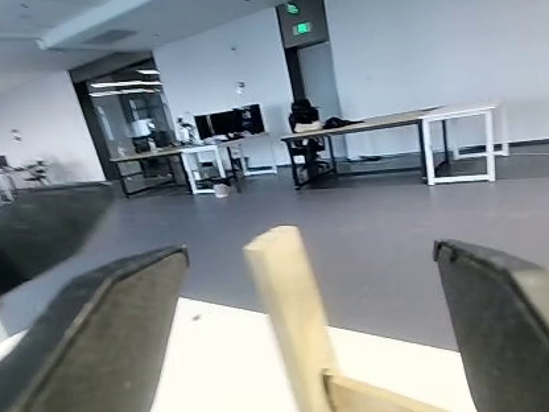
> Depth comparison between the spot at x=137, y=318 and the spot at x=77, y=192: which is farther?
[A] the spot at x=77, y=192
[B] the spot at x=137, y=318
[A]
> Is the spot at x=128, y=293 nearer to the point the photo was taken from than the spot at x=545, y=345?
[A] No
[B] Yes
[A]
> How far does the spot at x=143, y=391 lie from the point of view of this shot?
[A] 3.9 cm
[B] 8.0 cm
[B]
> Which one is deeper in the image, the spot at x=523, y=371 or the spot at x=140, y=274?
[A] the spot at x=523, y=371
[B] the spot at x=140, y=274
[B]
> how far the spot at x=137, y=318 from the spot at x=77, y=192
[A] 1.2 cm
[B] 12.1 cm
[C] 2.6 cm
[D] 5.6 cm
[B]
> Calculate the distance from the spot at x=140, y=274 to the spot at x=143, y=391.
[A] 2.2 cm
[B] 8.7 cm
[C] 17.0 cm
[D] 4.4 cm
[A]
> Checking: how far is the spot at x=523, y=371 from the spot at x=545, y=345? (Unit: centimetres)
0.8 cm
